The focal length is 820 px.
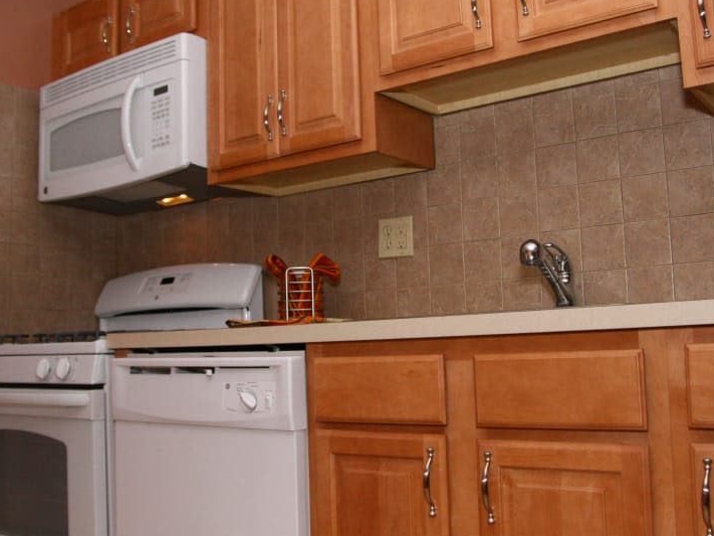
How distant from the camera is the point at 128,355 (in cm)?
224

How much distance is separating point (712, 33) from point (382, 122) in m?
0.84

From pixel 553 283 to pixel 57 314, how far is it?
179 cm

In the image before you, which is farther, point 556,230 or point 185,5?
point 185,5

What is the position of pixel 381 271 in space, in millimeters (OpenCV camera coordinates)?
(72, 9, 2454)

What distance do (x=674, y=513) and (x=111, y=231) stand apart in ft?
7.78

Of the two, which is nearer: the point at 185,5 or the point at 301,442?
the point at 301,442

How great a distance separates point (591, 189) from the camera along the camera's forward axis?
6.86ft

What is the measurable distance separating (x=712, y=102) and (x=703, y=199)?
239mm

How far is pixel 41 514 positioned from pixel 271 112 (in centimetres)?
130

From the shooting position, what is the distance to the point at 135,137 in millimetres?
2554

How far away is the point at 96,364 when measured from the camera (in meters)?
2.24

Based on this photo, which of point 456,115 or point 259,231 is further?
point 259,231

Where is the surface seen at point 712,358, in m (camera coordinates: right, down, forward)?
(0.58, 0.15, 1.35)

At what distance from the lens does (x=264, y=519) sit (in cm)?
183

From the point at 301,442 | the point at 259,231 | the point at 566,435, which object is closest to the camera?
the point at 566,435

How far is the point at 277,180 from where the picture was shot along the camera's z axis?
2556 mm

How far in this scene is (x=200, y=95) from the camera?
8.12 ft

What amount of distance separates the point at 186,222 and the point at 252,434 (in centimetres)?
130

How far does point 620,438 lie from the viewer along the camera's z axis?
4.75ft

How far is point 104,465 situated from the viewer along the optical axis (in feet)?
7.27

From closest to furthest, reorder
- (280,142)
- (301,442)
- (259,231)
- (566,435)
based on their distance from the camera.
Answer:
(566,435)
(301,442)
(280,142)
(259,231)

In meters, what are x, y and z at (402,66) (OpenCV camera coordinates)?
(0.11, -0.50, 2.04)
